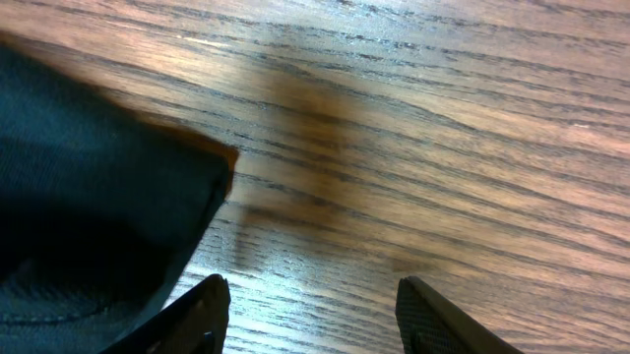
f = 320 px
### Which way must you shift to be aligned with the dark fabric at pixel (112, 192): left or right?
Left!

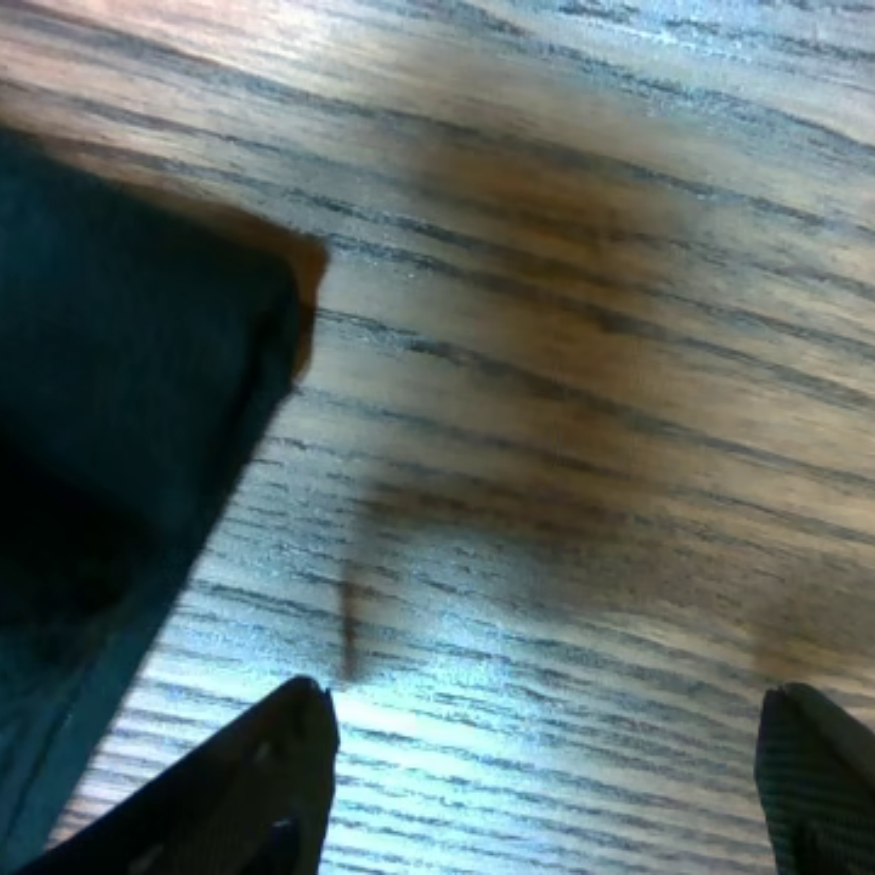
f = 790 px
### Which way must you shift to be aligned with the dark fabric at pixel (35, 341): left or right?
Left!

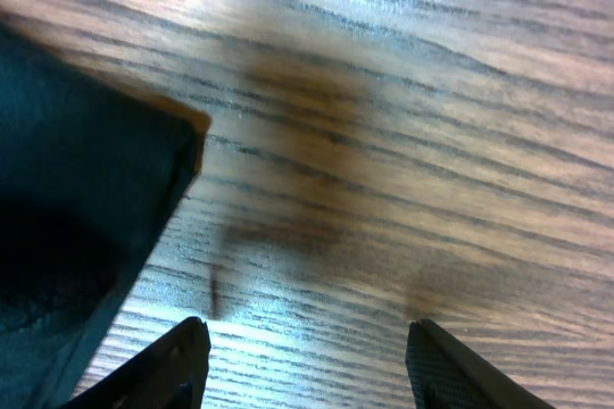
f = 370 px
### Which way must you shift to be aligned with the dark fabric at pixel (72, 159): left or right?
Left!

